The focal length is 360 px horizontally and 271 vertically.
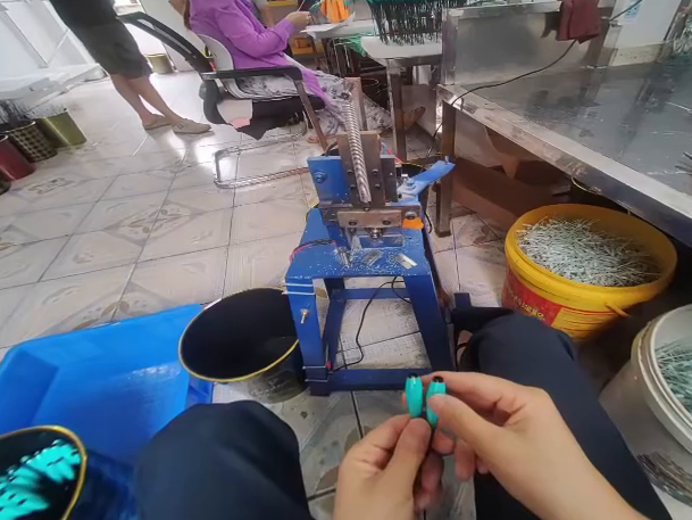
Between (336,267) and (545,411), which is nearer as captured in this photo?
(545,411)

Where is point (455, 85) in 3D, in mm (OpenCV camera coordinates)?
(251, -535, 731)

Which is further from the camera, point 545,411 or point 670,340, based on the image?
point 670,340

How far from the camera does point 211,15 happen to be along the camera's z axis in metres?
1.14

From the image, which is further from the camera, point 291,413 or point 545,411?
point 291,413

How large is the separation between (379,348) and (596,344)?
1.738 feet

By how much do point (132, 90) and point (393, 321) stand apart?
2.62 m

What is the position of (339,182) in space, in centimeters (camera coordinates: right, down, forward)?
(-0.8, -12.3, 43.0)

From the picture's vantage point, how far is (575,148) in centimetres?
45.4

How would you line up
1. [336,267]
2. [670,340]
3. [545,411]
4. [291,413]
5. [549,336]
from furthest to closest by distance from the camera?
1. [291,413]
2. [670,340]
3. [336,267]
4. [549,336]
5. [545,411]

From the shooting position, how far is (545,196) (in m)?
1.16

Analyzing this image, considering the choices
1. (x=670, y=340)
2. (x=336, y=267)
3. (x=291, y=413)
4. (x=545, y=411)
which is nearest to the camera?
(x=545, y=411)

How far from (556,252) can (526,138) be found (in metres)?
0.34

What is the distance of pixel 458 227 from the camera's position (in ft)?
4.19

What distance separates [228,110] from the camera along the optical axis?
1423 millimetres

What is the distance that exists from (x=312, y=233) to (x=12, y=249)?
1.75m

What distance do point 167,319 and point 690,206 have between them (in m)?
1.15

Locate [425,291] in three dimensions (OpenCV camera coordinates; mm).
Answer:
(122, 61, 564)

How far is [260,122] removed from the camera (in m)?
1.58

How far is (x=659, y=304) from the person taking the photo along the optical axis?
73.0cm

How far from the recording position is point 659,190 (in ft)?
1.16

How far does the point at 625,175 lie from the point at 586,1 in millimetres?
639

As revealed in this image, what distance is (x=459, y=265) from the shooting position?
3.780 feet
